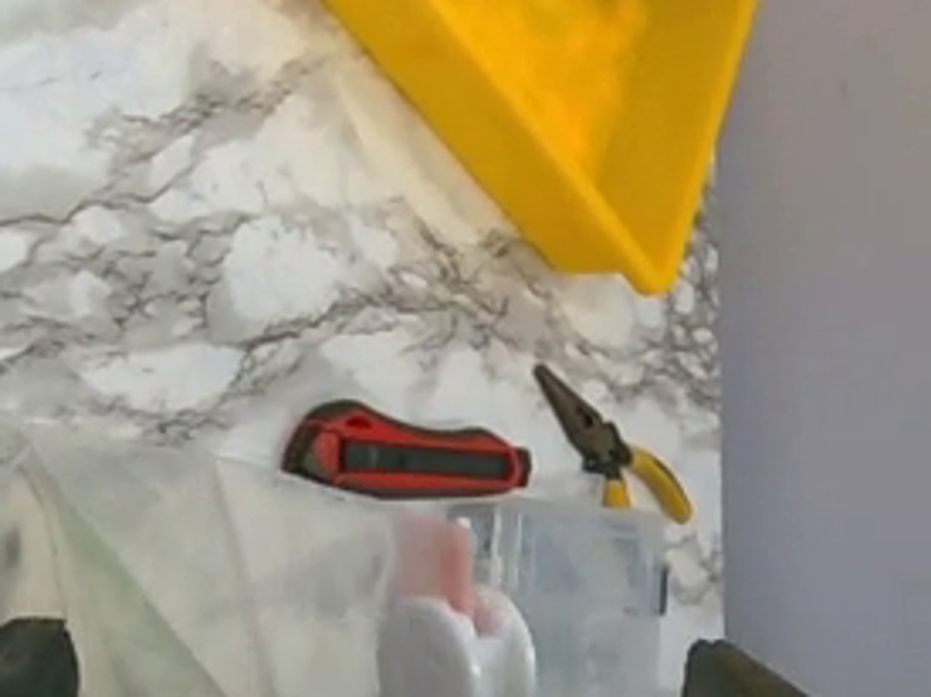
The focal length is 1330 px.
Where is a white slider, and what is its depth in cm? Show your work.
Pixel: (455, 675)
Endpoints: (380, 669), (533, 669)
Size in pixels = 533 − 380 = 153 px
True size ≈ 1.6 cm
Depth = focal length × true size ÷ size in pixels = 1330 × 1.6 ÷ 153 = 13.9 cm
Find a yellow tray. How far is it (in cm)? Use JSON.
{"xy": [567, 79], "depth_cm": 70.4}
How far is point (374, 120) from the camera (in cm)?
59.2
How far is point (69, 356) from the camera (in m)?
0.473
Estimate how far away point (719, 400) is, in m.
0.849
